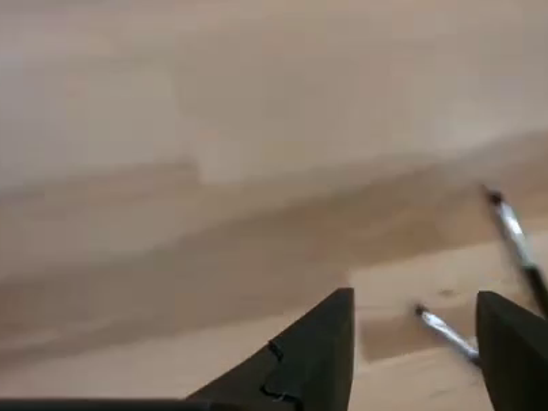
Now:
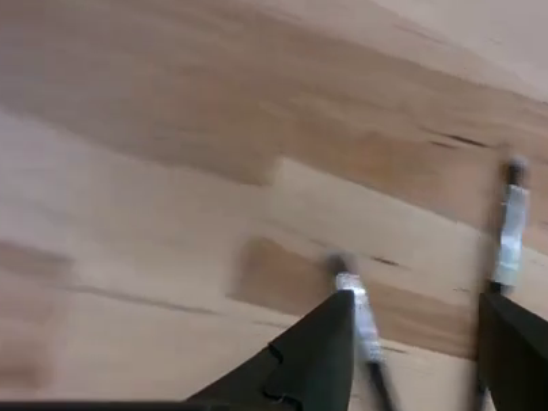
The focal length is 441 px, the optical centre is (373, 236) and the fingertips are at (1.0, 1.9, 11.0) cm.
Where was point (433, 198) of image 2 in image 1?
[454, 240]
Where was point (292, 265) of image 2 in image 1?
[392, 324]
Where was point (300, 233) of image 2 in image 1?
[386, 304]
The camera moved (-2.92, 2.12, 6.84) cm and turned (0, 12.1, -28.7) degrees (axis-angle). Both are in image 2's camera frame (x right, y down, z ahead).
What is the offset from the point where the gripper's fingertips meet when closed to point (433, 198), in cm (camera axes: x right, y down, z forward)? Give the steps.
Same point in image 1: (454, 240)
Lens distortion: small
Corrected for the turn = (454, 240) rotated by (0, -12.1, 28.7) degrees = (352, 255)
Parallax in x = 352 − 433 = -81 px
Pixels from centre = 352 − 373 = -21 px
Depth = (focal length × move right − pixels from centre × move ahead) ÷ parallax = (441 × (-2.92) − (-21) × 6.84) ÷ (-81) = (-1287.72 − (-143.64)) ÷ (-81) = -1144.08 ÷ (-81) = 14.1 cm
Right of the camera = (x − centre x) × depth ÷ focal length = (433 − 373) × 14.1 ÷ 441 = 1.9 cm
Down from the camera = (y − centre y) × depth ÷ focal length = (198 − 236) × 14.1 ÷ 441 = -1.2 cm
Offset = (right, down, depth) − fingertips = (1.9, -1.2, 14.1) − (1.0, 1.9, 11.0) = (0.9, -3.1, 3.1) cm
Between the fingers? no
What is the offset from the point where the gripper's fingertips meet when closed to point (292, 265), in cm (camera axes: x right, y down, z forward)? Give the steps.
Same point in image 1: (392, 324)
Lens distortion: small
Corrected for the turn = (392, 324) rotated by (0, -12.1, 28.7) degrees = (256, 301)
Parallax in x = 256 − 292 = -36 px
Pixels from centre = 256 − 373 = -117 px
Depth = (focal length × move right − pixels from centre × move ahead) ÷ parallax = (441 × (-2.92) − (-117) × 6.84) ÷ (-36) = (-1287.72 − (-800.28)) ÷ (-36) = -487.44 ÷ (-36) = 13.5 cm
Right of the camera = (x − centre x) × depth ÷ focal length = (292 − 373) × 13.5 ÷ 441 = -2.5 cm
Down from the camera = (y − centre y) × depth ÷ focal length = (265 − 236) × 13.5 ÷ 441 = 0.9 cm
Offset = (right, down, depth) − fingertips = (-2.5, 0.9, 13.5) − (1.0, 1.9, 11.0) = (-3.5, -1.0, 2.5) cm
Between the fingers? no
